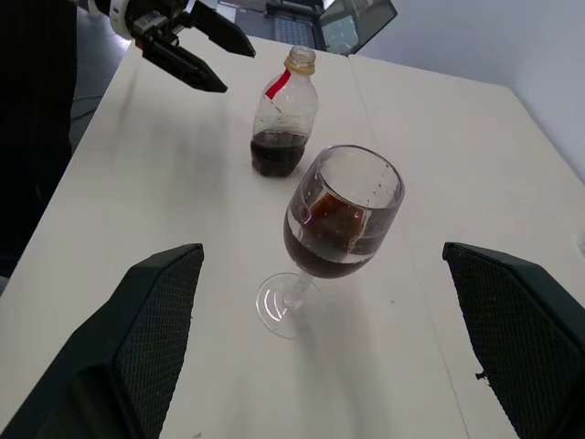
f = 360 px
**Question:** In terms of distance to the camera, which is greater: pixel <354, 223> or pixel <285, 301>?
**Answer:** pixel <285, 301>

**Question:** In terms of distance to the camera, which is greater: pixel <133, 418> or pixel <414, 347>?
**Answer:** pixel <414, 347>

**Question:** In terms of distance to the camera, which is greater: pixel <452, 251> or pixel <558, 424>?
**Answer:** pixel <452, 251>

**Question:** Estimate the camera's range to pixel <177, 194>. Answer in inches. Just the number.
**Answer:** 15.7

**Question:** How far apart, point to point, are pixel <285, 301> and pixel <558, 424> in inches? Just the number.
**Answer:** 11.5

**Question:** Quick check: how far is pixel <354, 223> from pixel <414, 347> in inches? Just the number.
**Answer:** 8.2

